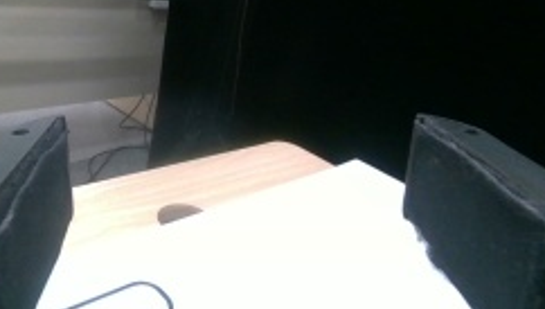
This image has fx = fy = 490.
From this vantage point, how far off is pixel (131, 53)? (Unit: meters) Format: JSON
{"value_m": 1.7}
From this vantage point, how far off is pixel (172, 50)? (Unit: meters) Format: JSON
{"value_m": 1.3}
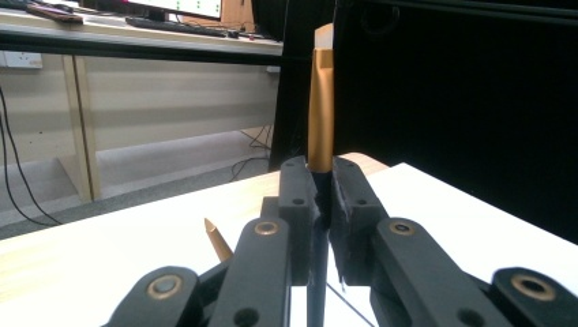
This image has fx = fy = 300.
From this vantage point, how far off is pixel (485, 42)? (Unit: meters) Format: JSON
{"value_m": 1.0}
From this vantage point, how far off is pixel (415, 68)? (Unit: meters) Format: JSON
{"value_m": 1.2}
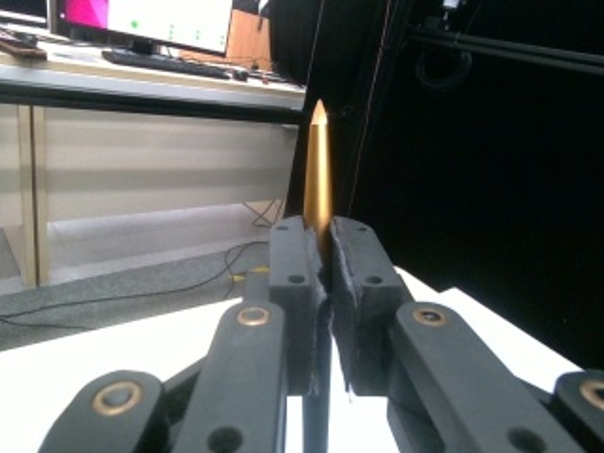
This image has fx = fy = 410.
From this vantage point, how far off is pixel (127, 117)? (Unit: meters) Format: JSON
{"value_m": 1.3}
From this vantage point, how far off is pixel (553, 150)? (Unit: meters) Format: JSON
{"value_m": 1.1}
